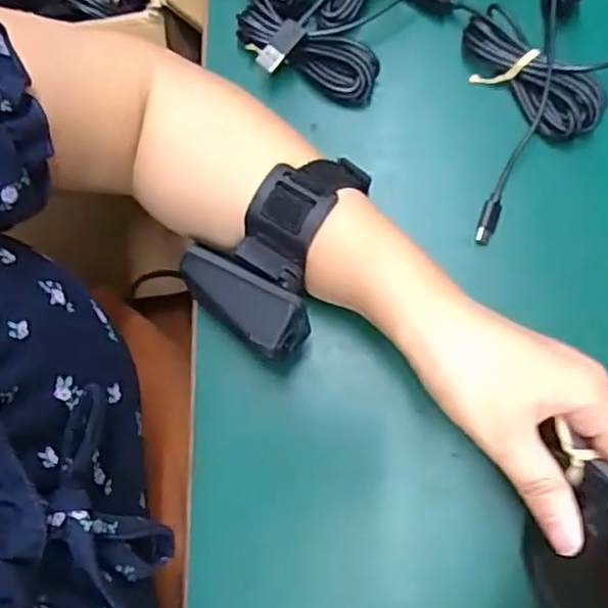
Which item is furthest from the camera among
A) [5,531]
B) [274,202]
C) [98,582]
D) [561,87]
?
[561,87]

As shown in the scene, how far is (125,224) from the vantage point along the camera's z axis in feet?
1.485

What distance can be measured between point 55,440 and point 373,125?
25.2 centimetres

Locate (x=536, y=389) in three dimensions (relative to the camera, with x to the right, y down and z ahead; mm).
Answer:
(96, 35, 271)

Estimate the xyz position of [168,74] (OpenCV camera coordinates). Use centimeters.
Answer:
(-6.8, -11.5, 32.8)

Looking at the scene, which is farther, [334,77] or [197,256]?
[334,77]

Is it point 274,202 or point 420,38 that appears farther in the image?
point 420,38

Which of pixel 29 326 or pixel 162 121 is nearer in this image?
pixel 29 326

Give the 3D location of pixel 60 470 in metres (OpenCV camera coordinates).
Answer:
(-0.092, 0.063, 0.247)

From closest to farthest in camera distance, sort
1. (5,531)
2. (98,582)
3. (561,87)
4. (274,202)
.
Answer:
(5,531), (98,582), (274,202), (561,87)

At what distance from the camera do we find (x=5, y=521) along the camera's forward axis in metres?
0.217

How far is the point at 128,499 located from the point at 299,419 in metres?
0.109

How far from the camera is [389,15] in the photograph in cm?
38.6

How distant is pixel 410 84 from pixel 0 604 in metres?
0.327

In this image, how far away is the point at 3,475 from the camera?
21.8 cm

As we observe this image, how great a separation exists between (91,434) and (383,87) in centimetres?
25.8

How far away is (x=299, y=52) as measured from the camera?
0.384 meters

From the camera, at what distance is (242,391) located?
0.372 m

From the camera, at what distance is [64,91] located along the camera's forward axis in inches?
12.27

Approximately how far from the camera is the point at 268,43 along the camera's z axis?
374 millimetres

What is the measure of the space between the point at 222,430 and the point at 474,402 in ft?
0.521

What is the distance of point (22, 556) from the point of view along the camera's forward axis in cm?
22.0

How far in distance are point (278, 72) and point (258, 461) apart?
226 millimetres
